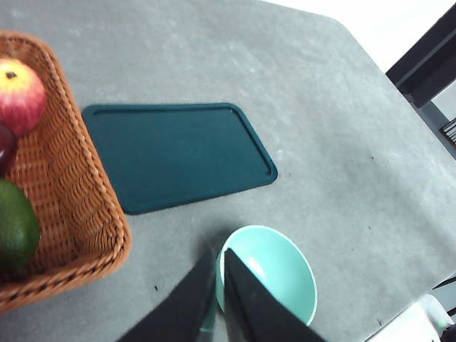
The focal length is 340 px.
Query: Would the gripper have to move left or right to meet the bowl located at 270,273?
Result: Right
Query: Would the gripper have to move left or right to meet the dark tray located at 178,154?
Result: Left
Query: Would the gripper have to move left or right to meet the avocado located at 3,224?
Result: Left
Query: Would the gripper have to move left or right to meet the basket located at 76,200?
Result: Left
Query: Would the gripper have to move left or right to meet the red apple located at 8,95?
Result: Left
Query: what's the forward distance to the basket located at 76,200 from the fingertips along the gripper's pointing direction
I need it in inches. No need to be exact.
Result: About 8 inches
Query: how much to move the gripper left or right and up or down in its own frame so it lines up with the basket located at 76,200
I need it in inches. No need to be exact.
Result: 6 inches to the left / 3 inches down
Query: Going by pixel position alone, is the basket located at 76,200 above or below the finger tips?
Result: Above
